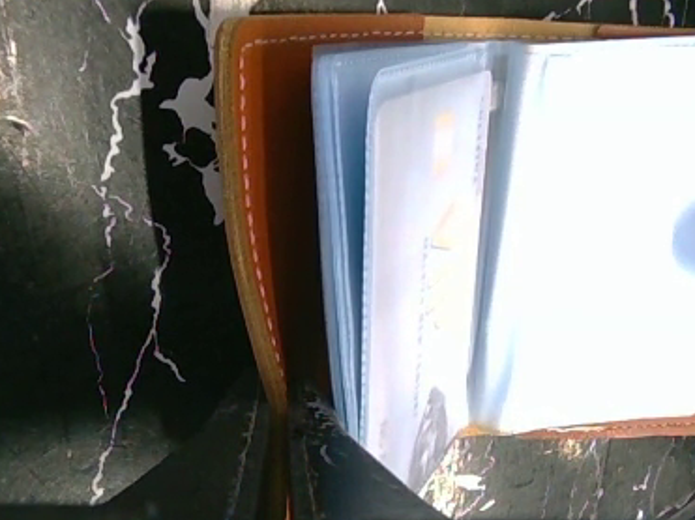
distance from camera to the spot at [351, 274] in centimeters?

About 12 cm

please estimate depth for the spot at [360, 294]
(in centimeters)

About 12 cm

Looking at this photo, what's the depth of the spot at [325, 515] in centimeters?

About 8 cm

